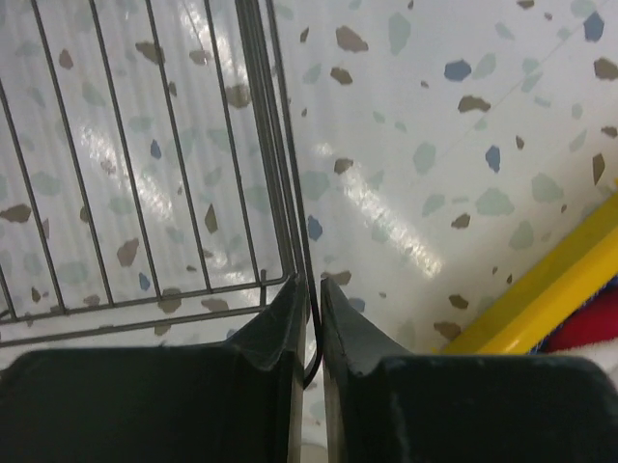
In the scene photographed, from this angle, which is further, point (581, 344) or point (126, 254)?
point (126, 254)

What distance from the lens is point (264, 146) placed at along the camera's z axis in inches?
9.13

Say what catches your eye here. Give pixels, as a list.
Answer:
- rim wire (313, 289)

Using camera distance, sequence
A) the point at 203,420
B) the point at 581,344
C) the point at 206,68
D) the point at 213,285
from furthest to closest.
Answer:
the point at 213,285 → the point at 206,68 → the point at 581,344 → the point at 203,420

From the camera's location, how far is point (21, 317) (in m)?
0.251

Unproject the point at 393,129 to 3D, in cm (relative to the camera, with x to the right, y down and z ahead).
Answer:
(4.6, -6.5, 23.0)

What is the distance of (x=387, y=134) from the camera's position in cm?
23.0

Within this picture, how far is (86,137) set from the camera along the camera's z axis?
0.232m

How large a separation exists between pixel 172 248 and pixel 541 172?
23.6 centimetres

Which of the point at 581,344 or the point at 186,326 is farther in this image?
the point at 186,326

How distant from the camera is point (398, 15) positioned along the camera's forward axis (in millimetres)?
219

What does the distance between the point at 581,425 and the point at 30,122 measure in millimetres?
294

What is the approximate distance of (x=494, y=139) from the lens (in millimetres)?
230

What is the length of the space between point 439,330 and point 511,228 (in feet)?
0.263

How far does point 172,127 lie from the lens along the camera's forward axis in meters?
0.230

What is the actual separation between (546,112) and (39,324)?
0.353 meters

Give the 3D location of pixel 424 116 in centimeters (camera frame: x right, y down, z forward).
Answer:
(6.5, -7.3, 22.8)

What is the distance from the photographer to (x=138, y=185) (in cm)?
23.6
